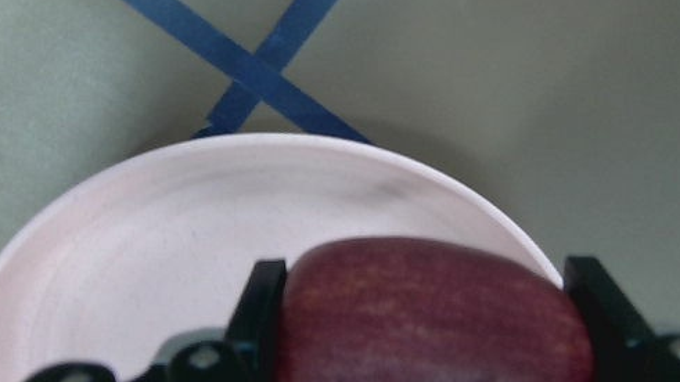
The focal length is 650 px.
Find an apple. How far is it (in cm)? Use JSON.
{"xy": [430, 353], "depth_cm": 11.7}
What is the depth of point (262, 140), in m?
0.171
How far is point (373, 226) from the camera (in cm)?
20.2
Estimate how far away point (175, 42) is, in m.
0.191
